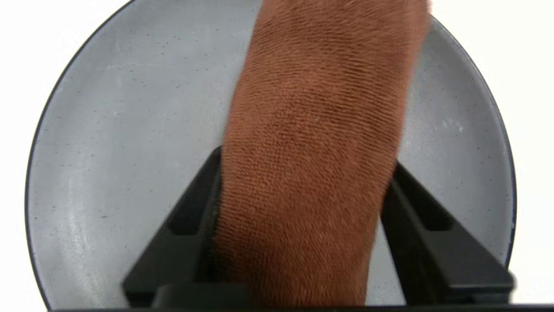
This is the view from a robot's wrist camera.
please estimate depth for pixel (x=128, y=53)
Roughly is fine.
~6 inches
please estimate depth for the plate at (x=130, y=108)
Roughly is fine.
~6 inches
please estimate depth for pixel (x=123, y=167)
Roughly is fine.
~6 inches
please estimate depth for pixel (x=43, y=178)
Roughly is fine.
~5 inches
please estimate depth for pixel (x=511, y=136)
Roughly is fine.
~6 inches
